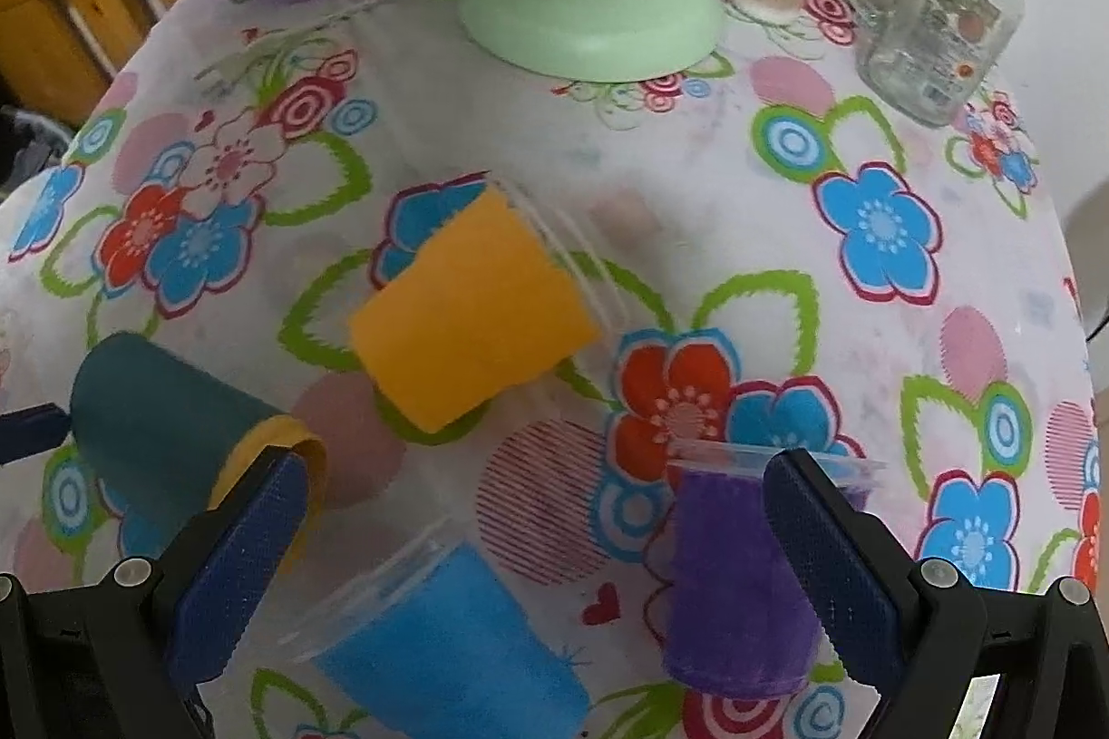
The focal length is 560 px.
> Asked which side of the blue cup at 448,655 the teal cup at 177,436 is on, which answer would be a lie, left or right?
right
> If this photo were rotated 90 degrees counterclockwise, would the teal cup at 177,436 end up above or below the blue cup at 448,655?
below
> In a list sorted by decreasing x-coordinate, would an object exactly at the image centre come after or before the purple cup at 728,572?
after
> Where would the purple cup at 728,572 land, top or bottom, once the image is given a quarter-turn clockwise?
bottom
